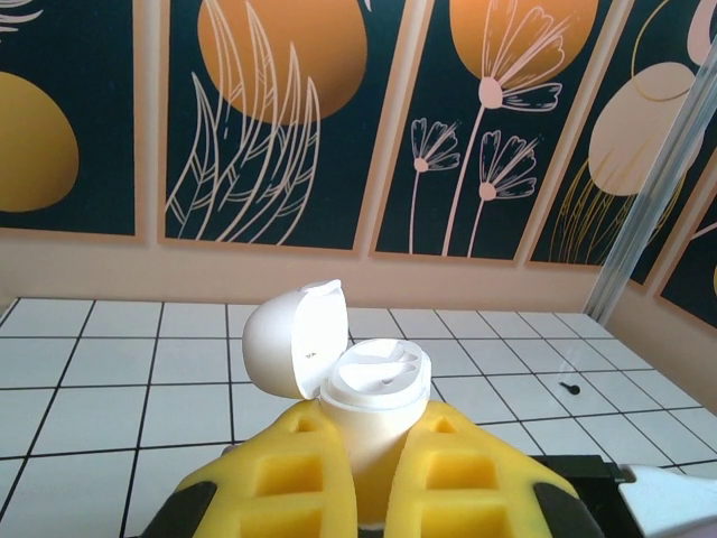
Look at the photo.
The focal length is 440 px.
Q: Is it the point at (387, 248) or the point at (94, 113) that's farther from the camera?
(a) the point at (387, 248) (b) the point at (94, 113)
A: a
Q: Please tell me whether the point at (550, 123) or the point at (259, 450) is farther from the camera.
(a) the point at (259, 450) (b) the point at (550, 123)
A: b
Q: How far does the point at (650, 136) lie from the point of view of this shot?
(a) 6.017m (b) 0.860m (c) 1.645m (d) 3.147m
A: b
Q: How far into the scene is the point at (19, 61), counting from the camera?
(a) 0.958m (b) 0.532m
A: b
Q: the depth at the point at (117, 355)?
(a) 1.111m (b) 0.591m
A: b
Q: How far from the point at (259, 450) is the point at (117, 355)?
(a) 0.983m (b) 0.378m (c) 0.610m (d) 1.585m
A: c
